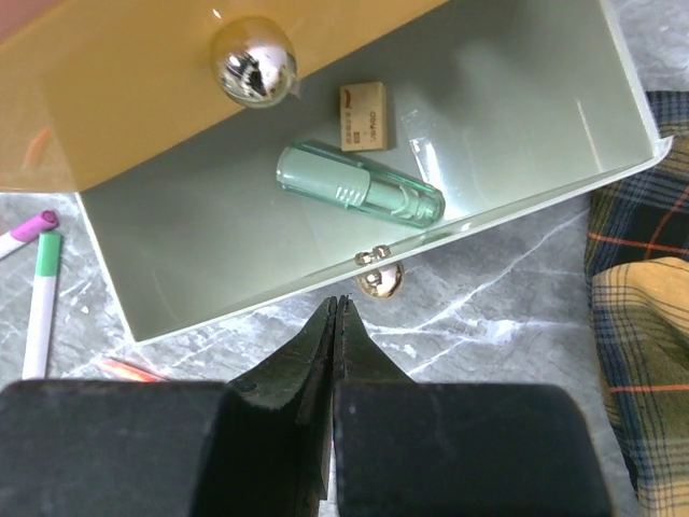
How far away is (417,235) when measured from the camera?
0.230m

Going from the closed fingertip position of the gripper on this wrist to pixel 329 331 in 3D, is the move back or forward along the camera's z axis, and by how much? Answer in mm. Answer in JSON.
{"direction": "back", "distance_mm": 38}

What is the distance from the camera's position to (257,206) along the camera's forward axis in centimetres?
24.1

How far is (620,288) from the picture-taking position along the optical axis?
0.198m

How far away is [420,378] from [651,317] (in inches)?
4.89

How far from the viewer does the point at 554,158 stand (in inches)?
6.93

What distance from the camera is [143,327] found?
187 mm

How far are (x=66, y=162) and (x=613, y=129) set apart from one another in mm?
193

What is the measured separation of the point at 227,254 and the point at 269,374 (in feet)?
0.513

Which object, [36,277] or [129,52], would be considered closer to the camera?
[129,52]

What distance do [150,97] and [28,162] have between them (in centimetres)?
5.0

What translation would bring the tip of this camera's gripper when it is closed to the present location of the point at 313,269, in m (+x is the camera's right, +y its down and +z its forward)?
(-0.018, -0.010, 0.107)

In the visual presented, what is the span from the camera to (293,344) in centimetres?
10.2

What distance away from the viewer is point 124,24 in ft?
0.319

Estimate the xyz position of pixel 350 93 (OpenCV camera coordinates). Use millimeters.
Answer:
(-1, -82, 212)

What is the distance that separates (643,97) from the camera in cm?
13.4

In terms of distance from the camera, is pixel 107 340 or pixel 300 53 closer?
pixel 300 53

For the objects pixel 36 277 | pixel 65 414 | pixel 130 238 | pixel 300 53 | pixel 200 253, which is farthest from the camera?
pixel 36 277

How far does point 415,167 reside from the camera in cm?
22.3

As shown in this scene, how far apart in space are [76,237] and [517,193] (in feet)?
0.948

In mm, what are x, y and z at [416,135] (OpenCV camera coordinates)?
(33, -63, 220)

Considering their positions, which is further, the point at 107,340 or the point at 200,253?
the point at 107,340

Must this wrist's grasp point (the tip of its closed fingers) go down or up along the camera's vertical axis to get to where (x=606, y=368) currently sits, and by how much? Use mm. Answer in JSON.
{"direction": "down", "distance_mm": 35}

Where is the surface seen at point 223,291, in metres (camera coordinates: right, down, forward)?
(-0.068, 0.018, 0.222)

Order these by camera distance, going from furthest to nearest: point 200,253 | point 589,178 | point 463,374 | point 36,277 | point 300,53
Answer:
point 36,277 → point 463,374 → point 200,253 → point 589,178 → point 300,53

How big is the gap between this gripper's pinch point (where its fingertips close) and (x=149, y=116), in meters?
0.091

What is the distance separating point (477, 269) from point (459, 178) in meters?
0.057
